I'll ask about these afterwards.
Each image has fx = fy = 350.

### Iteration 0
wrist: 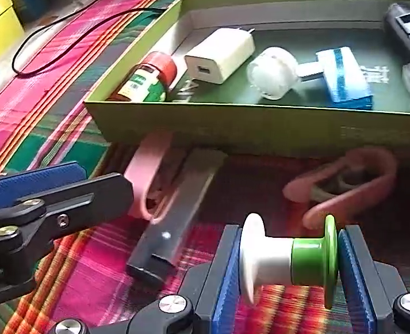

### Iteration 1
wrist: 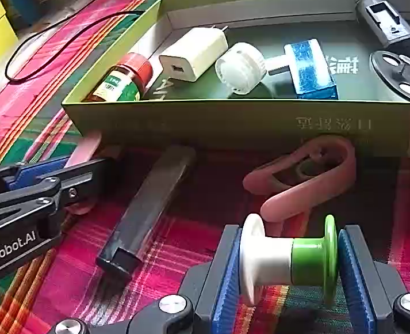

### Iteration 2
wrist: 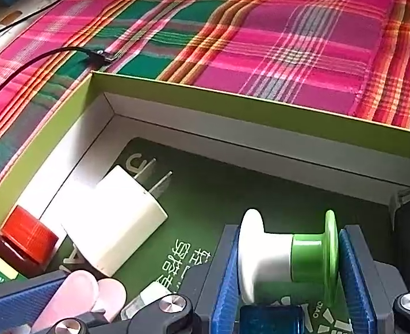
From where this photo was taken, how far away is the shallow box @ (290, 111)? 13.6 cm, roughly.
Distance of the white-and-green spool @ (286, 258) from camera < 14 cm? yes
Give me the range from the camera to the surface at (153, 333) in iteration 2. The camera is 7.4 cm from the surface at (153, 333) in iteration 2.
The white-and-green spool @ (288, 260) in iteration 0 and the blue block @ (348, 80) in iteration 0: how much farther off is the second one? 6.5 cm, approximately.
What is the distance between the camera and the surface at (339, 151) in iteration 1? About 14.3 cm from the camera.
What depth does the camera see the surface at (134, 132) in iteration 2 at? Depth: 20.1 cm.
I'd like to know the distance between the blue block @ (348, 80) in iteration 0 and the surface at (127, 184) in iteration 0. I'd say 12.5 cm.
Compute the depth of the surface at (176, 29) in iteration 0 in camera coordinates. 28.7 cm.
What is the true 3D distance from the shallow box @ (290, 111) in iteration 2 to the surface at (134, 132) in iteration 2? Best guess: 9.9 cm.
